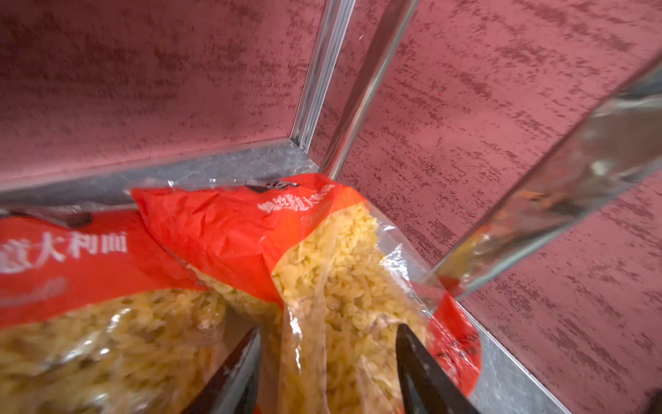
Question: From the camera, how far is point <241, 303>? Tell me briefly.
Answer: The camera is 13 cm from point <241, 303>.

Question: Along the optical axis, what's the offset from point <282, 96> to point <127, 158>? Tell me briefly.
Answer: Something like -12 cm.

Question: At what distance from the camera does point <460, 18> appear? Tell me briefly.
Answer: Around 30 cm.

